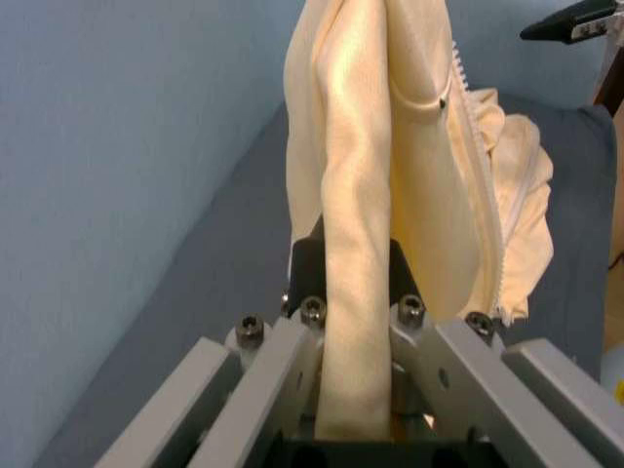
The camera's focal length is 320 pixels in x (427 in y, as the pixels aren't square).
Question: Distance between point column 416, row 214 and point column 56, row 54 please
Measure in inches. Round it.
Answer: 17 inches

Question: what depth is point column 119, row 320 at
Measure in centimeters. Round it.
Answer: 51 centimeters

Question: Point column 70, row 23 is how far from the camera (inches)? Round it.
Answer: 15 inches

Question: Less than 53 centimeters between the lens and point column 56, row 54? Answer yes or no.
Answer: yes

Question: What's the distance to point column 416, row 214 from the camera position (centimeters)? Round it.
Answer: 15 centimeters

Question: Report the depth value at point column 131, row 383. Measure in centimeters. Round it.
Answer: 46 centimeters

